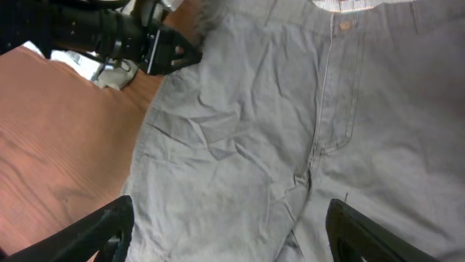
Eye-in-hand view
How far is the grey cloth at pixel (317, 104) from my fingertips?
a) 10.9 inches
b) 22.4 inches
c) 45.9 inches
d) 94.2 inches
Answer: a
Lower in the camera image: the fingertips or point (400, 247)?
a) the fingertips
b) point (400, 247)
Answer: b
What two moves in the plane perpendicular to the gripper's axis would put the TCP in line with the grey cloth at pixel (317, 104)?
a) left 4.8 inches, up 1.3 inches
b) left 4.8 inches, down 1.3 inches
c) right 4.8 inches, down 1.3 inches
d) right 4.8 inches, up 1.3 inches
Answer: c
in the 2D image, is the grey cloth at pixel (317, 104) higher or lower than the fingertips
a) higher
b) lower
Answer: a
